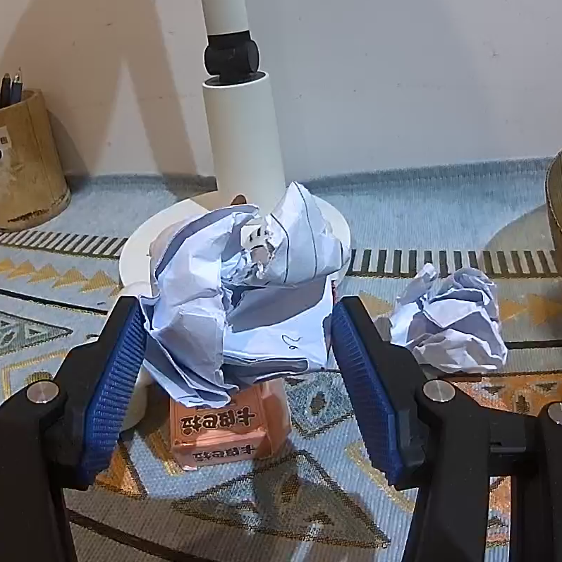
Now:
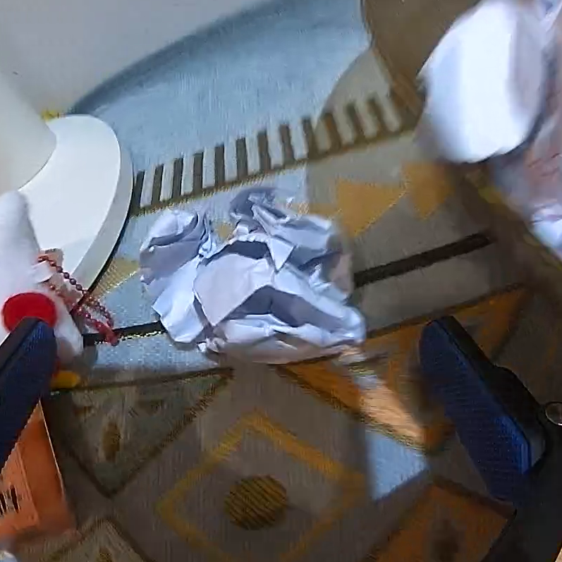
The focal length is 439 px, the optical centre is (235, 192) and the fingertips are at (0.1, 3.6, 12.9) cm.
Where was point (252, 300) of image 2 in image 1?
[466, 319]
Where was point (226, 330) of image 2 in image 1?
[446, 334]
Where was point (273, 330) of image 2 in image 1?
[472, 338]
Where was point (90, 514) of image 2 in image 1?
[285, 449]
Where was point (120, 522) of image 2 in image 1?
[314, 456]
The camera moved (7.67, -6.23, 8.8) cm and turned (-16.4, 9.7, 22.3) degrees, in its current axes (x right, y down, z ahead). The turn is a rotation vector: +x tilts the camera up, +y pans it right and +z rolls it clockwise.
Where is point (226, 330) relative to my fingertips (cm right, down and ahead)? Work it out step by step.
Same point in image 1: (446, 334)
Lens distortion: large, but it has little effect on this depth
Without the rotation = (446, 334) rotated by (16.4, -9.7, -22.3) degrees = (369, 134)
Parallax in y = 134 - 330 = -196 px
Pixels from centre = 134 - 192 = -58 px
Depth = (focal length * move down - pixels from centre * move ahead) / parallax = (439 * (-6.23) - (-58) * 8.8) / (-196) = (-2734.97 - (-510.4)) / (-196) = -2224.57 / (-196) = 11.3 cm
Right of the camera ≈ -0.2 cm
Down from the camera ≈ 3.7 cm
Offset = (right, down, depth) - fingertips = (-0.2, 3.7, 11.3) - (0.1, 3.6, 12.9) = (-0.3, 0.1, -1.6) cm
Would closing now pinch that exact spot? yes
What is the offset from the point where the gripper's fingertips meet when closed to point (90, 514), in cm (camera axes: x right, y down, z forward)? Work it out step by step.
Same point in image 1: (285, 449)
Lens distortion: too large to triangulate
Depth by eye ≈ 12.1 cm
Right of the camera ≈ -5.2 cm
Down from the camera ≈ 11.7 cm
Offset = (right, down, depth) - fingertips = (-5.2, 11.7, 12.1) - (0.1, 3.6, 12.9) = (-5.3, 8.1, -0.8) cm
Would closing now pinch that exact spot? no
